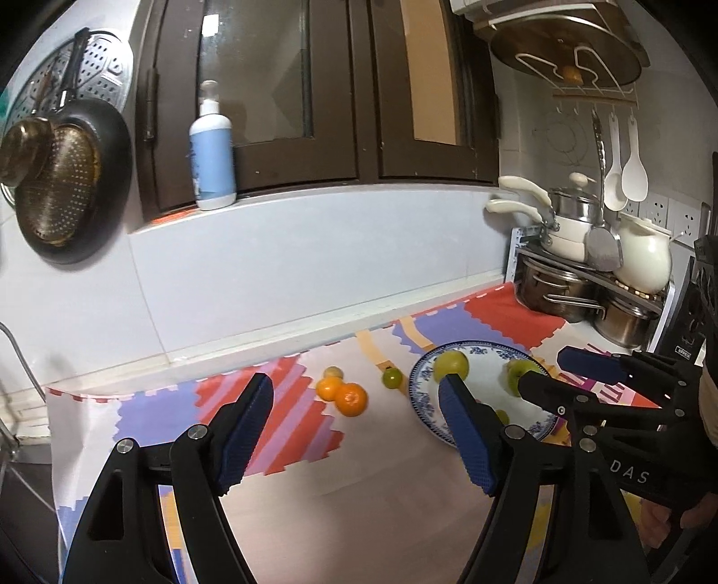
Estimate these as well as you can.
how wide the large orange at (350,398) is? No need to be exact. That'd be about 4 cm.
Straight-line distance, the blue-patterned white plate at (487,384) to the large orange at (350,398)? No need to be exact. It comes to 19 cm.
